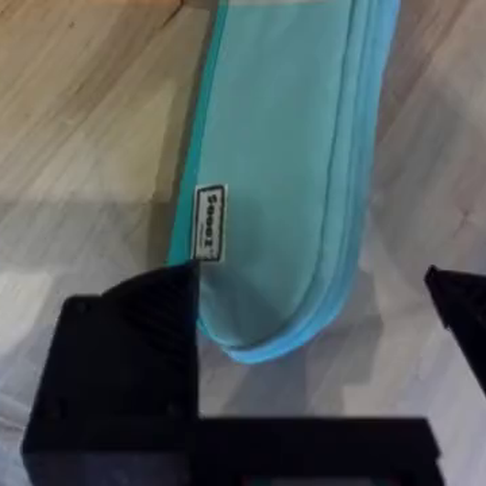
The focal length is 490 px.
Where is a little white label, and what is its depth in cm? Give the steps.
Pixel: (211, 195)
Endpoints: (207, 261), (211, 185)
Apparent size = √((211 - 207)² + (261 - 185)²) = 76 px
Physical size ≈ 3.5 cm
Depth = focal length × physical size / apparent size = 490 × 3.5 / 76 = 22.6 cm
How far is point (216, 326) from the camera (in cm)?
21.9
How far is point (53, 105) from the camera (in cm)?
23.8
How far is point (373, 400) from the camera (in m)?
0.280
